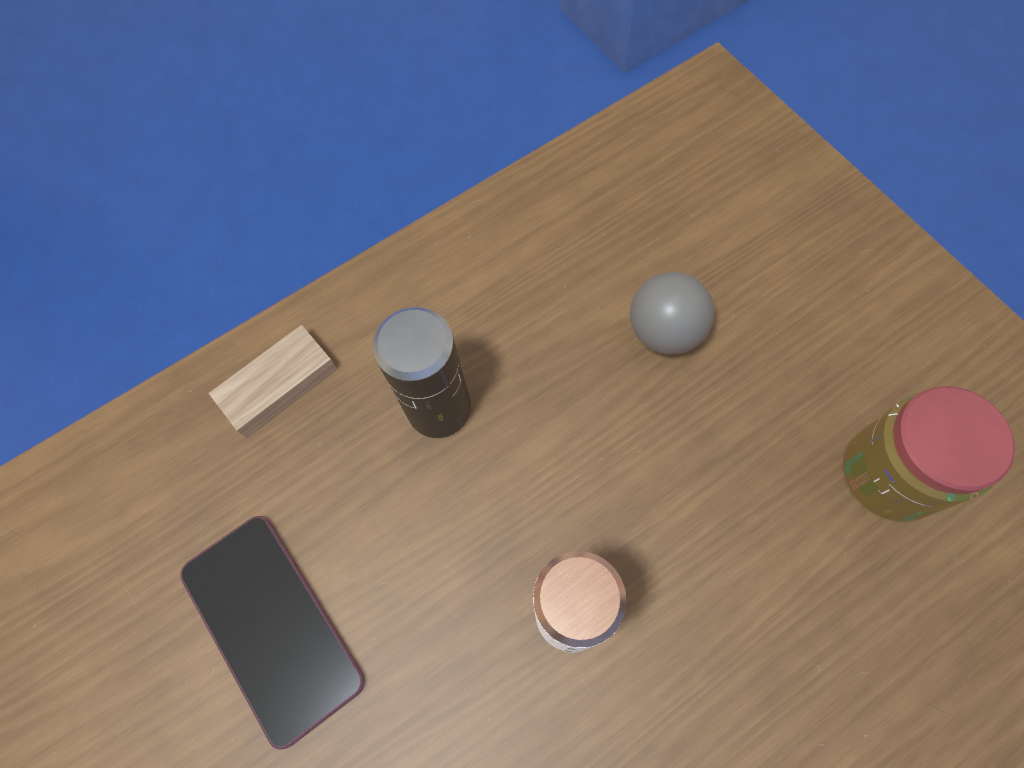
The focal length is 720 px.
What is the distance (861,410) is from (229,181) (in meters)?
1.273

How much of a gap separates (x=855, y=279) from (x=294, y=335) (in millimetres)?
482

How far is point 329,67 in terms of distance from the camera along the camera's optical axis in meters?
1.529

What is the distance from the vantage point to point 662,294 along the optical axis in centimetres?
55.1

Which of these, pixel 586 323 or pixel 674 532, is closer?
pixel 674 532

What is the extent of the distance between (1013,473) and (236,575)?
60.0 centimetres

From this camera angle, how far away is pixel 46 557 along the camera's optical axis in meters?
0.561

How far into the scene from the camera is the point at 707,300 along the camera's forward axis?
556mm

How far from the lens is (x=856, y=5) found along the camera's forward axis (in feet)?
5.029

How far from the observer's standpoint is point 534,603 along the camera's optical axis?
0.408m

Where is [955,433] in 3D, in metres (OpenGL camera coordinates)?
(0.289, -0.032, -0.468)

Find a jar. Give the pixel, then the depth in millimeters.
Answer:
[929,454], 463 millimeters

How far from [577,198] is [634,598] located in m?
0.357

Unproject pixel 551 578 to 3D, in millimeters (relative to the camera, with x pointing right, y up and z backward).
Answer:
(23, -111, -409)

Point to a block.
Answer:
(273, 382)

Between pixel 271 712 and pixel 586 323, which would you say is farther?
pixel 586 323

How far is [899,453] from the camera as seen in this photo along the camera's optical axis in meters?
0.476

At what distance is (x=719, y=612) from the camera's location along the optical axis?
20.70 inches

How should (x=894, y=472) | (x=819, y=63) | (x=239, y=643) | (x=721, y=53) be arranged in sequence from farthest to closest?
1. (x=819, y=63)
2. (x=721, y=53)
3. (x=239, y=643)
4. (x=894, y=472)
